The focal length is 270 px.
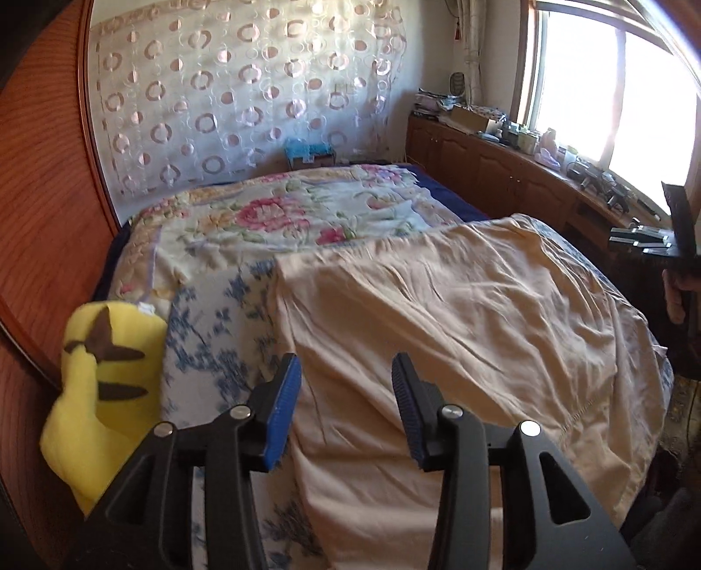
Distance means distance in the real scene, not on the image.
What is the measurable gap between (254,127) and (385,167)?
0.964 m

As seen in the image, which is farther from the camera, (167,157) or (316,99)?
(316,99)

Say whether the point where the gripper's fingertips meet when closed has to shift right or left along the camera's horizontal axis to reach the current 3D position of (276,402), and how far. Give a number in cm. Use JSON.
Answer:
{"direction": "left", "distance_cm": 2.4}

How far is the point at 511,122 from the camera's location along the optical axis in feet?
4.463

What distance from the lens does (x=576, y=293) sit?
0.275m

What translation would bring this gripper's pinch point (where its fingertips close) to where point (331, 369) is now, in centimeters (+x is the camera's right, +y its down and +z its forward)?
(-1.2, 2.4, 6.6)

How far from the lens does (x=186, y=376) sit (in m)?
0.198

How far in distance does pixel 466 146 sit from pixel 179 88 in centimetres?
192.2

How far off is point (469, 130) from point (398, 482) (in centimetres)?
192.0

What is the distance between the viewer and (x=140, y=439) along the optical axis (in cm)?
22.4

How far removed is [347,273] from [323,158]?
1673 millimetres

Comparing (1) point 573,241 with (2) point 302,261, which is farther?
(1) point 573,241

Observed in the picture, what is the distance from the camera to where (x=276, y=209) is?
3.183 ft

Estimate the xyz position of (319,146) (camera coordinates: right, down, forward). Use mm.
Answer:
(-205, -1027, 1714)

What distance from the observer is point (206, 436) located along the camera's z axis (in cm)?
6.7

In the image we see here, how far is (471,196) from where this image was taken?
5.268 feet

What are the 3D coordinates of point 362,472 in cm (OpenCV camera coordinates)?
(0.9, 12.1, 15.1)

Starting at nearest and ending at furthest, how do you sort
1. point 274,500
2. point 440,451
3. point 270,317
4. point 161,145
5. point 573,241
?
point 440,451 → point 274,500 → point 270,317 → point 573,241 → point 161,145

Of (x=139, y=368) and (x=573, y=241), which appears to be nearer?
(x=139, y=368)

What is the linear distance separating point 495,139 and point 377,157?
977 millimetres

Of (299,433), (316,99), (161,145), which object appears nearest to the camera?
(299,433)

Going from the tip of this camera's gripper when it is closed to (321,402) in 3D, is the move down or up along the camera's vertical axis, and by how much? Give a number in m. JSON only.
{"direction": "down", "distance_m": 0.046}

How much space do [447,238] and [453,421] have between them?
337mm

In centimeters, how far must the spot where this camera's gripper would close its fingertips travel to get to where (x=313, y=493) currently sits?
9.8

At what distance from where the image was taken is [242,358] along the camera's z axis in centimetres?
21.8

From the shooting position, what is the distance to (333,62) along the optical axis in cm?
135.7

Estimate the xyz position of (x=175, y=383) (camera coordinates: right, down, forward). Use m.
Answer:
(-0.151, 0.081, 0.191)
